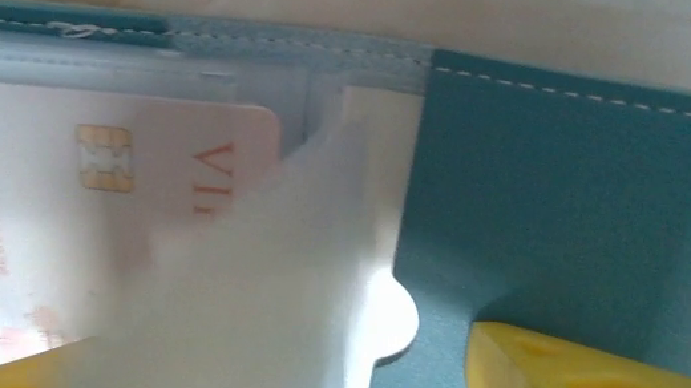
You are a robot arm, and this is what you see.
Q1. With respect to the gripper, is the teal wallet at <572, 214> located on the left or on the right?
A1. Right

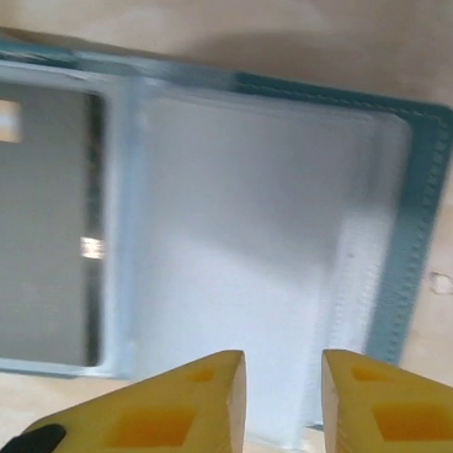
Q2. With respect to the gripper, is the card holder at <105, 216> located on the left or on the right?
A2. Left

